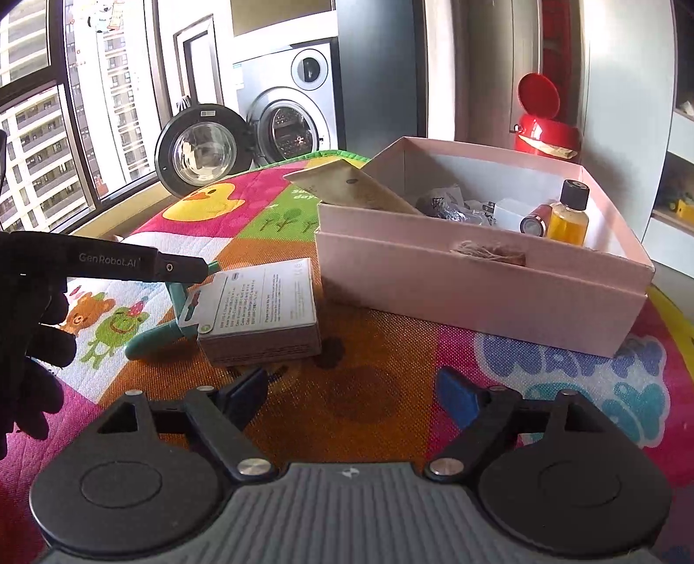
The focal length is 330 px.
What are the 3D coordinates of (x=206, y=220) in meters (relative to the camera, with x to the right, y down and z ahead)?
(-0.163, -0.072, 0.352)

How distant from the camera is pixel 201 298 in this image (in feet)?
0.634

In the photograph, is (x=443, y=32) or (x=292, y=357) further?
(x=443, y=32)

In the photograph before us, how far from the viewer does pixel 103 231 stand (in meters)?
1.612

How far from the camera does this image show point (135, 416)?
7.2cm

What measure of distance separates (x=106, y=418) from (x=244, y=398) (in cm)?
5.0

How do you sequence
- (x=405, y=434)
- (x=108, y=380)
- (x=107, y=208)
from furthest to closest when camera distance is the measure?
(x=107, y=208) → (x=108, y=380) → (x=405, y=434)

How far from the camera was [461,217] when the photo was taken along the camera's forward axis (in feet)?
0.784

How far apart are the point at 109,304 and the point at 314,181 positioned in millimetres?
218

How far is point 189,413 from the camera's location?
77 mm

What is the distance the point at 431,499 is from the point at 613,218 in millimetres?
237

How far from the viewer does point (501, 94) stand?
3.372 feet

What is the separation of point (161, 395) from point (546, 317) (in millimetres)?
226

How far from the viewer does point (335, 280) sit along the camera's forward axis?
208 mm

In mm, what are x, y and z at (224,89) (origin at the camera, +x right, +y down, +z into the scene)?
(-663, -1050, 1467)

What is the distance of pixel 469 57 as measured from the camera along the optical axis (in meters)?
0.983

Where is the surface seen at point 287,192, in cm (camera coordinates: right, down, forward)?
(-7.5, -11.3, 39.7)

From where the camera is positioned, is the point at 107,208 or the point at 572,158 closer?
the point at 572,158

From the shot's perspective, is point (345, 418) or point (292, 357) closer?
point (345, 418)

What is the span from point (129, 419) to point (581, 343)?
21.9cm

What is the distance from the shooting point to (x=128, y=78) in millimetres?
1540

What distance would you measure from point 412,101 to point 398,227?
108.5 centimetres

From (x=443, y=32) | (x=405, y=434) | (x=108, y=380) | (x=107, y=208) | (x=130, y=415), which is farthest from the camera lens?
(x=107, y=208)
